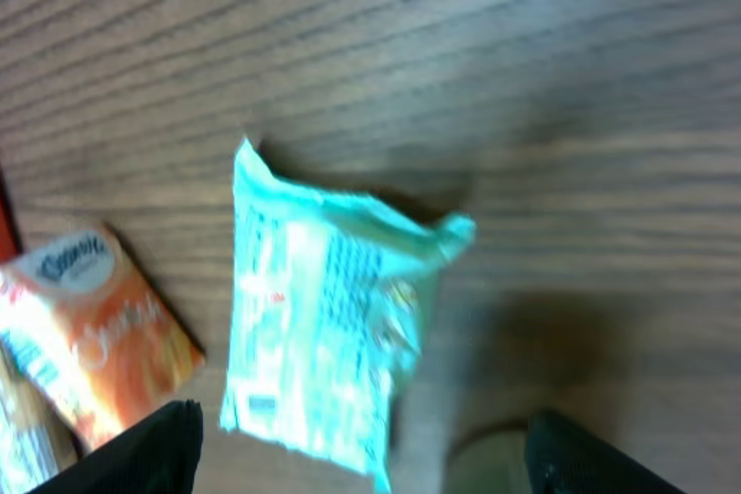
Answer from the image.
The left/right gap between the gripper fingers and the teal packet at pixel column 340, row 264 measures 0.7 centimeters to the left.
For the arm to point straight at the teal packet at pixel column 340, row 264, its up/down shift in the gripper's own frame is 0.8 centimeters up.
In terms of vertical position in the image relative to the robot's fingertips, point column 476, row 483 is further down.
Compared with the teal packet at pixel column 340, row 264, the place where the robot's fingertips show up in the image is lower.
